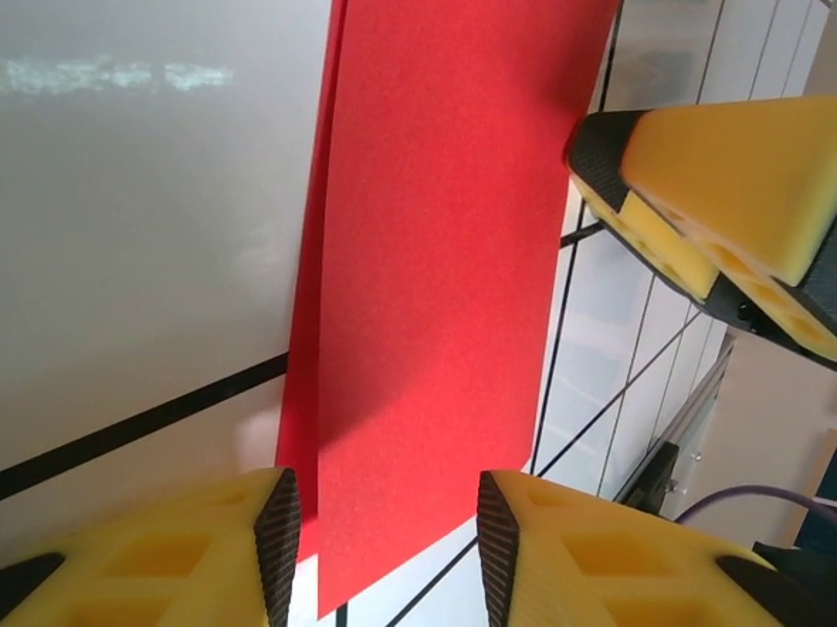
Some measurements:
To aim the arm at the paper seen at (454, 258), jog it 15 mm right and 24 mm up.
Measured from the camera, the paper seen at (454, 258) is 123 mm away.
